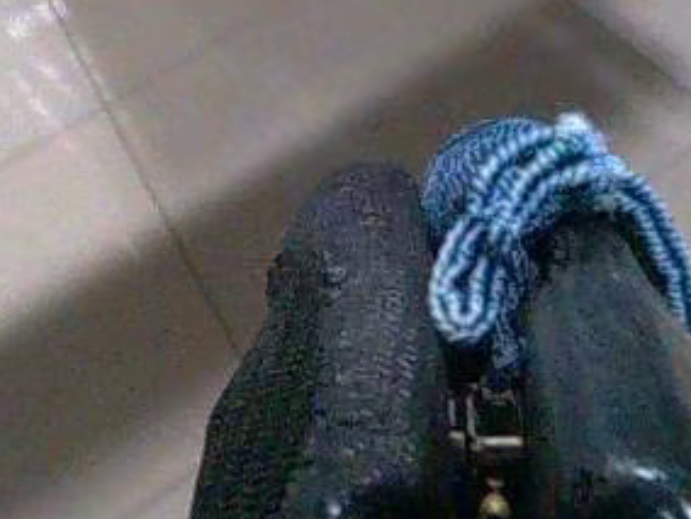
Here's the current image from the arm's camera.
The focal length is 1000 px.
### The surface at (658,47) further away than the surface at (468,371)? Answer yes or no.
yes

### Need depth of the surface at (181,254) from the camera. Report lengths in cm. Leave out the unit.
108.7

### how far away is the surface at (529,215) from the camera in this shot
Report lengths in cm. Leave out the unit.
7.4

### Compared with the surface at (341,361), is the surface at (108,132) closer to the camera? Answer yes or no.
no

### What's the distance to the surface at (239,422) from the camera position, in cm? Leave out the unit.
6.9

